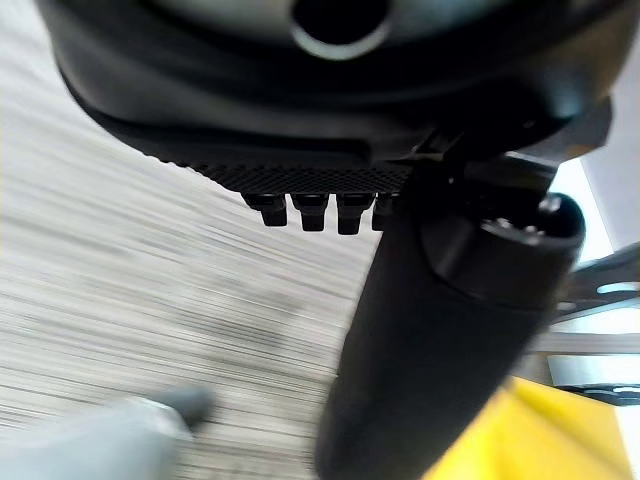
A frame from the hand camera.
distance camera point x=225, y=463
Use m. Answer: The camera is separated from point x=225, y=463 by 0.441 m.
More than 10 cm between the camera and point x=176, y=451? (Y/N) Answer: Y
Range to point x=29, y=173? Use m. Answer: Point x=29, y=173 appears at a camera distance of 0.492 m.
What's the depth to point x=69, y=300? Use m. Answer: Point x=69, y=300 is at a depth of 0.451 m.
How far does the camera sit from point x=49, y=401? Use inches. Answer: The range from the camera to point x=49, y=401 is 15.7 in.
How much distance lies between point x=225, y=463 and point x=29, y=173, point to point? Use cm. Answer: As the crow flies, point x=225, y=463 to point x=29, y=173 is 55.7 cm.
